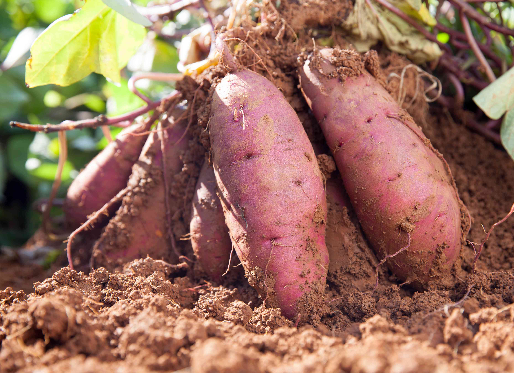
**Please compute the straight-line distance between the purple-skinned sweet potato at (271, 191) and the plant stem at (95, 120). Report lengths in inches. No need to be exact. Digits only.**
7

**Estimate the physical length of the purple-skinned sweet potato at (271, 191) from the picture. Report lengths in inches. No need to be exact. Digits only.**
6

**Would a ruler show the purple-skinned sweet potato at (271, 191) as wider than 2 inches? Return a boolean.**
true

**Camera distance of the thin root at (56, 182)? Report lengths in inches. No need to be exact. Digits only.**
17

**The purple-skinned sweet potato at (271, 191) vs the plant stem at (95, 120), which is nearer the lens?**
purple-skinned sweet potato

